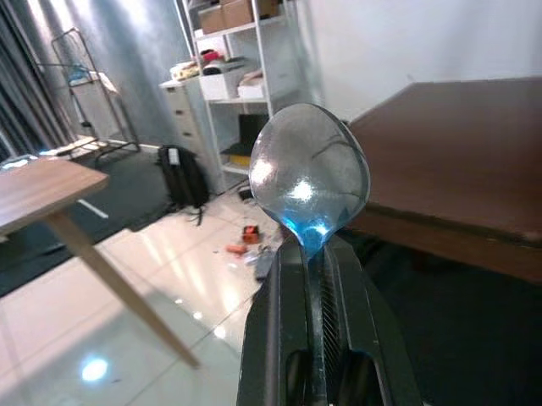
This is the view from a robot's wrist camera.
The surface at (207, 341) has a depth from the camera of 110.7 cm.
The surface at (326, 255) has a depth from the camera of 9.2 cm.
The surface at (151, 374) has a depth from the camera of 105.0 cm.
The surface at (241, 86) has a depth from the camera of 158.8 cm.
